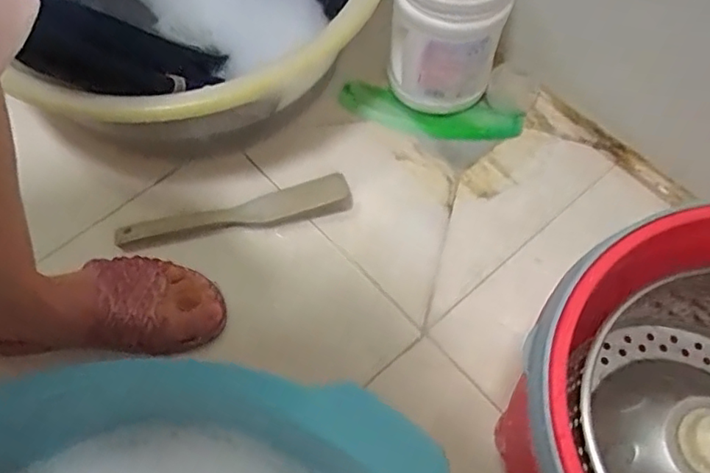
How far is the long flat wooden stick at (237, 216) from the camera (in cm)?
56.9
